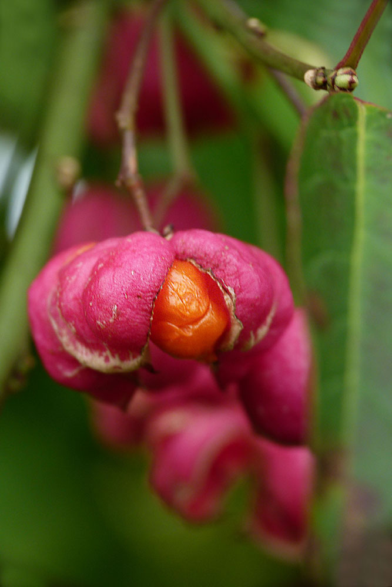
Camera-to-orange seed range?
Options: 5.4 centimetres | 11.1 centimetres | 22.9 centimetres | 2.6 centimetres

5.4 centimetres

Camera-to-pink capsule in background at (123, 216) range?
Options: 15.3 centimetres | 8.8 centimetres | 26.3 centimetres

8.8 centimetres

Camera-to-pixel (23, 442) range?
Options: 18.3 centimetres | 8.8 centimetres

8.8 centimetres

Camera-to-pixel (29, 2) range?
Options: 8.1 centimetres | 16.0 centimetres | 31.7 centimetres

8.1 centimetres

Camera-to-pixel (179, 442) range?
Options: 7.6 centimetres | 4.1 centimetres | 14.2 centimetres

7.6 centimetres

Camera-to-pixel (152, 246) range?
Options: 9.7 centimetres | 17.6 centimetres | 5.4 centimetres

5.4 centimetres

